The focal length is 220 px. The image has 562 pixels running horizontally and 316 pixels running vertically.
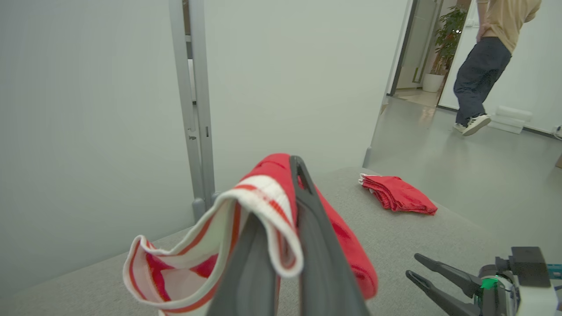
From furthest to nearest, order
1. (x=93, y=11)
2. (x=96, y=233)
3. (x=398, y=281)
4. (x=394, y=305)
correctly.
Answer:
(x=96, y=233) > (x=93, y=11) > (x=398, y=281) > (x=394, y=305)

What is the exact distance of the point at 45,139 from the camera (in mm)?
466

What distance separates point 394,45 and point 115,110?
1194 mm

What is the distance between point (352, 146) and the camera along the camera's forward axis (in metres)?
1.216

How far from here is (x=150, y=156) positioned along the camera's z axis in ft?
2.023

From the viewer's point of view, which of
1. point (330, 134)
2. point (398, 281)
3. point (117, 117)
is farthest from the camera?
point (330, 134)

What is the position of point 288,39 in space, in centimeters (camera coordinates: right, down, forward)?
(2.7, -38.4, 73.1)

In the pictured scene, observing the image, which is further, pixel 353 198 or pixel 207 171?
pixel 207 171

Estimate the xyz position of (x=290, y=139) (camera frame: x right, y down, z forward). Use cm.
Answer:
(4.4, -5.2, 91.8)

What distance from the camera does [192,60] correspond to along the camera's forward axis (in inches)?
23.35

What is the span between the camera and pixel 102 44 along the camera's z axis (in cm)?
46.6

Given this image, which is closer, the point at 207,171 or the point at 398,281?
the point at 398,281

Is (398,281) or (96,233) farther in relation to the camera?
(96,233)

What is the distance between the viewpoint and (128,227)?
658 mm

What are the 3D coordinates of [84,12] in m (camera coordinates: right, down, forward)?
(-0.417, -0.296, 0.429)

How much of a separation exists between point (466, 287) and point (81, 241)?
89.0 centimetres

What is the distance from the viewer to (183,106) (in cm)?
62.0

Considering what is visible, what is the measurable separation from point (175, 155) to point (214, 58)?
0.315m

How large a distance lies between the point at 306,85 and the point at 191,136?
47.5 centimetres

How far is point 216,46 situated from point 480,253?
2.777 feet

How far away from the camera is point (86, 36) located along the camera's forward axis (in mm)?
446

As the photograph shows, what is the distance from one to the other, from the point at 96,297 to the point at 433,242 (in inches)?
26.59

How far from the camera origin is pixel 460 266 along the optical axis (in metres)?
0.434
